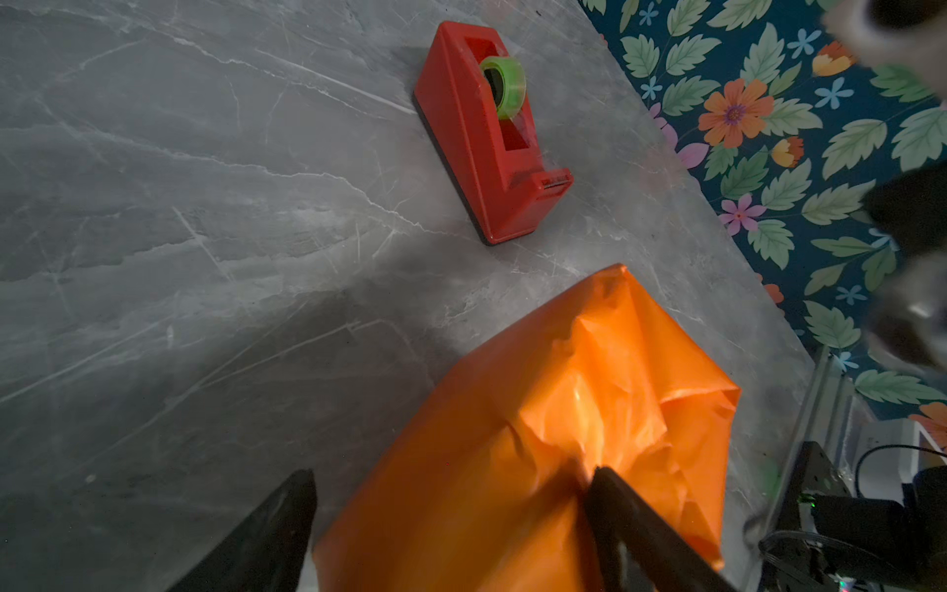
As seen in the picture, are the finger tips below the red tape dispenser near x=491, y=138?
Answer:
yes
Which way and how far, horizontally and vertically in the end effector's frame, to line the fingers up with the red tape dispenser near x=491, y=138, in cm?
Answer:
right: 2.4; up: 7.6
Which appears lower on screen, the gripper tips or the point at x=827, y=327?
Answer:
the gripper tips
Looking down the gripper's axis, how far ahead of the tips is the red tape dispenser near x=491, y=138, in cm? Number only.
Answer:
19.9
